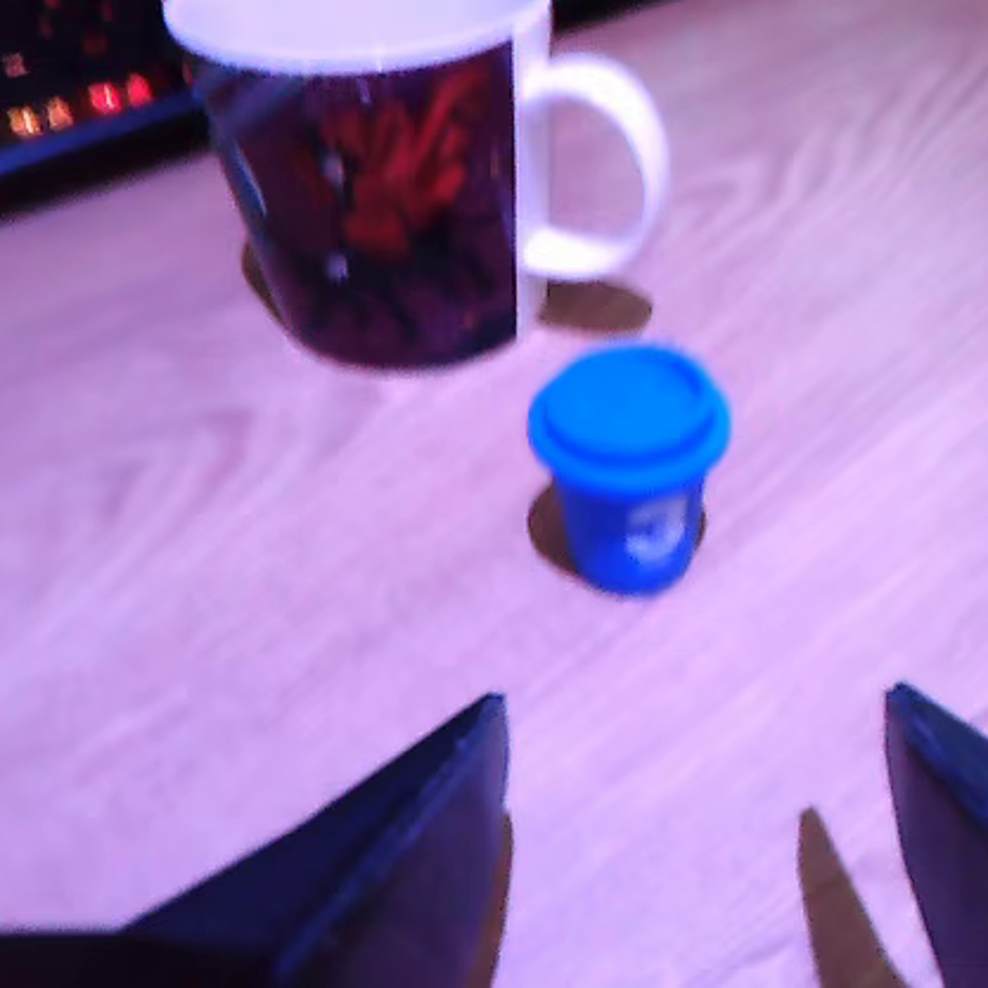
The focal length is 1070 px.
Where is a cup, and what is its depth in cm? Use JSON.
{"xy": [629, 427], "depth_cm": 18.7}
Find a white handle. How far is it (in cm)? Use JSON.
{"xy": [598, 84], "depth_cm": 22.7}
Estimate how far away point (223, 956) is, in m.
0.067
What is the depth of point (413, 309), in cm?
24.9
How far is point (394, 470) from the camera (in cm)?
23.8
